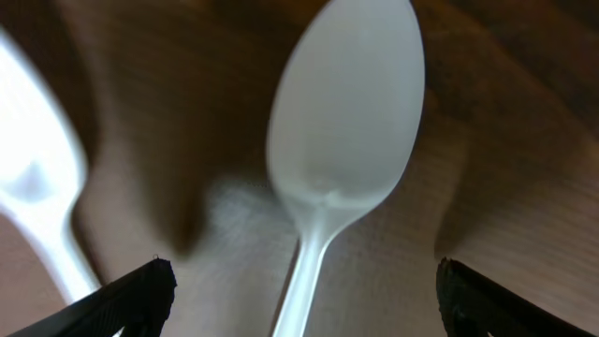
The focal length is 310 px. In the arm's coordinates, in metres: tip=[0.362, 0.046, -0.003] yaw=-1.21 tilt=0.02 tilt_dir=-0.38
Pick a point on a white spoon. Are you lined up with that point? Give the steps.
White spoon: at (346, 117)
Going straight down, the gripper lands at: (298, 259)
Offset right in the picture: about 0.013 m
Offset up in the picture: about 0.049 m
Picture right, in the arm's axes = (cos(yaw), sin(yaw)) = (cos(-1.21), sin(-1.21)) = (0.353, -0.936)
Picture up, in the arm's axes = (-sin(yaw), cos(yaw)) = (0.936, 0.353)
Move = offset right * picture right + offset up * picture up = 0.013 * (0.353, -0.936) + 0.049 * (0.936, 0.353) = (0.050, 0.005) m
Target = tip + move = (0.362, 0.046) + (0.050, 0.005) = (0.412, 0.051) m
Length of the move = sqrt(0.050^2 + 0.005^2) = 0.050 m
Lined up (within 0.02 m)? 0.050 >= 0.02, so no
